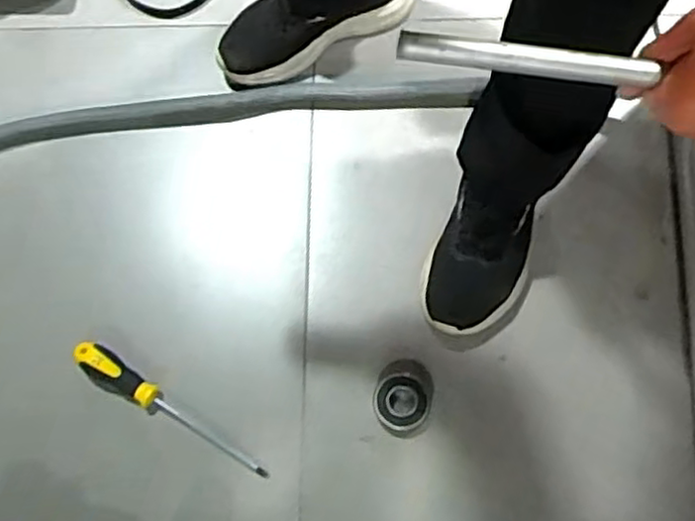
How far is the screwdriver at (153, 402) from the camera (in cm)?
76.9
